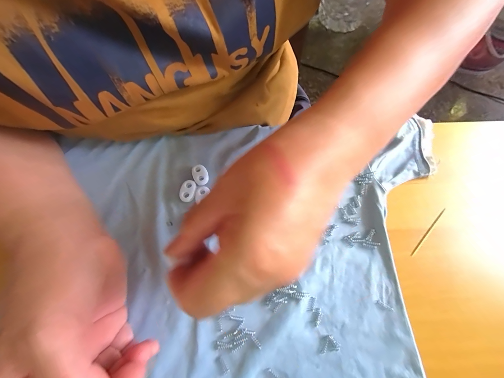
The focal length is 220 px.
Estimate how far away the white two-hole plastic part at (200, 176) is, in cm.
22.4
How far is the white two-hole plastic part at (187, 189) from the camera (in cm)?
22.0
